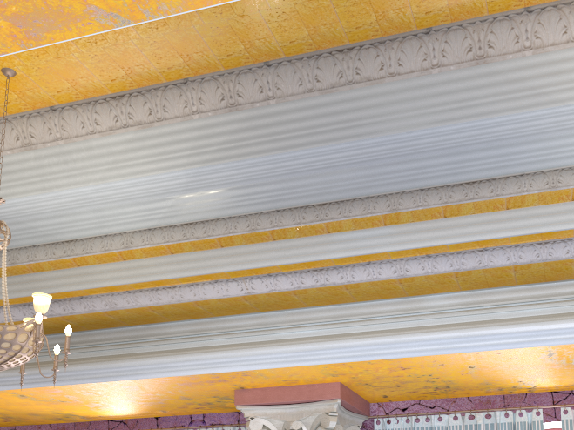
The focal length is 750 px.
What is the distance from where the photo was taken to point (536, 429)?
6.73 m

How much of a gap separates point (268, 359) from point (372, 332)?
0.91 m

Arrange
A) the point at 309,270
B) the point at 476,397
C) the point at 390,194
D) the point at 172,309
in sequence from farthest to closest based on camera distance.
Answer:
the point at 476,397 → the point at 172,309 → the point at 309,270 → the point at 390,194

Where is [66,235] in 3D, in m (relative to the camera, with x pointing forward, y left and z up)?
(6.43, 1.80, -0.19)

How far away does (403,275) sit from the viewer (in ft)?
18.8

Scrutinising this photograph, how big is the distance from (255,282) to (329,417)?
4.97ft

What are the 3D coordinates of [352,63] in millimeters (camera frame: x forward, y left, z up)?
(5207, -432, 943)

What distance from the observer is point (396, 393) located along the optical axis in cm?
705

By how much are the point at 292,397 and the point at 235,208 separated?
6.28ft

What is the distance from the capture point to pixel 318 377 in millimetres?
6457

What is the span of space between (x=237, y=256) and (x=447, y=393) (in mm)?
2598

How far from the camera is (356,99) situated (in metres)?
5.23

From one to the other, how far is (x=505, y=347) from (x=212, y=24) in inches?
118

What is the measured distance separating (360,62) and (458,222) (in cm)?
127

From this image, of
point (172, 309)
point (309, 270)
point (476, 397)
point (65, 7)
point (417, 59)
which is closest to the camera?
point (65, 7)

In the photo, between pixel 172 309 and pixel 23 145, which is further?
pixel 172 309

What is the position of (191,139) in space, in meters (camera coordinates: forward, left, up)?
(5.65, 0.67, 0.50)

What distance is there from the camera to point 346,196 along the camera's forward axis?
5.65m

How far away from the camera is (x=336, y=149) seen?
5394 mm

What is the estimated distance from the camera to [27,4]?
2327mm

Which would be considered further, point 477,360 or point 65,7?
point 477,360

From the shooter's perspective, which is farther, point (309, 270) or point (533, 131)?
point (309, 270)

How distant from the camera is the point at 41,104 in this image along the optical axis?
5.93 m
